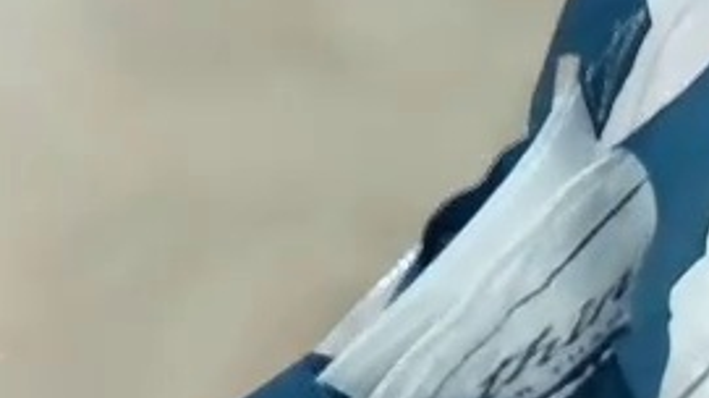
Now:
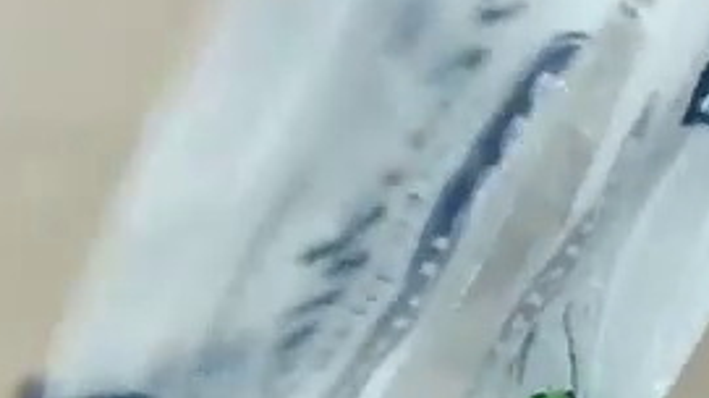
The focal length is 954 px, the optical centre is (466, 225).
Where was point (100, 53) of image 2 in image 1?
[275, 184]
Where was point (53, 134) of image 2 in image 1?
[220, 241]
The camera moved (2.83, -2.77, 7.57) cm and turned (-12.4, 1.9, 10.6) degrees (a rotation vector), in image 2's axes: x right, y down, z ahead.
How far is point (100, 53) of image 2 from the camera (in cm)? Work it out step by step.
Match in image 1: (275, 184)
Lens distortion: too large to triangulate
Estimated depth ≈ 35.6 cm
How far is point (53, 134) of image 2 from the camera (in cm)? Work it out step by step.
Match in image 1: (220, 241)
Lens distortion: too large to triangulate
Estimated depth ≈ 35.7 cm
